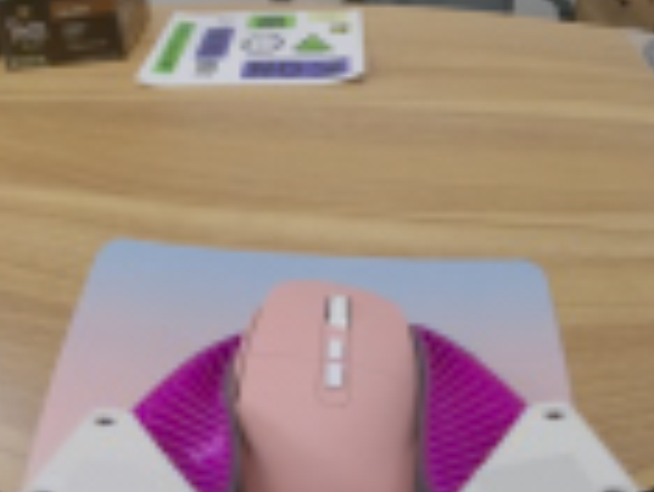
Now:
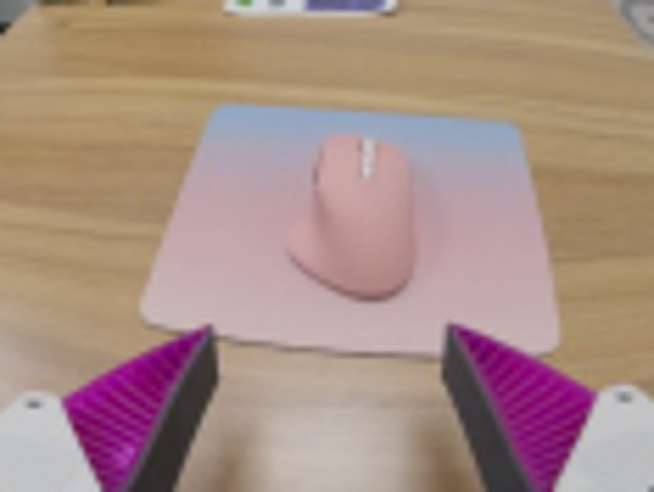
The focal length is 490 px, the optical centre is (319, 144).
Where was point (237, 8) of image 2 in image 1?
[155, 77]
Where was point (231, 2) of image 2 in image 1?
[149, 69]
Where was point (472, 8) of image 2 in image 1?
[466, 67]
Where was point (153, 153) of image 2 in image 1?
[22, 313]
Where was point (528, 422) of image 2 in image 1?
on the gripper
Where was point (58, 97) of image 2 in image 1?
out of view
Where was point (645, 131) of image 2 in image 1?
out of view
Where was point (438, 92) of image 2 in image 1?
[426, 210]
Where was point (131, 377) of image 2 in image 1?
on the gripper
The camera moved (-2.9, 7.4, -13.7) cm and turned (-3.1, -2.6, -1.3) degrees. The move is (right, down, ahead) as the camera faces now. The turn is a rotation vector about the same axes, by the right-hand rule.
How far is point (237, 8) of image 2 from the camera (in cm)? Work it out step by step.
Same point in image 1: (155, 77)
Lens distortion: too large to triangulate
Depth ≈ 55.6 cm
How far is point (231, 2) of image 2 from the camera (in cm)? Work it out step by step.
Same point in image 1: (149, 69)
Lens distortion: too large to triangulate
Depth ≈ 56.8 cm
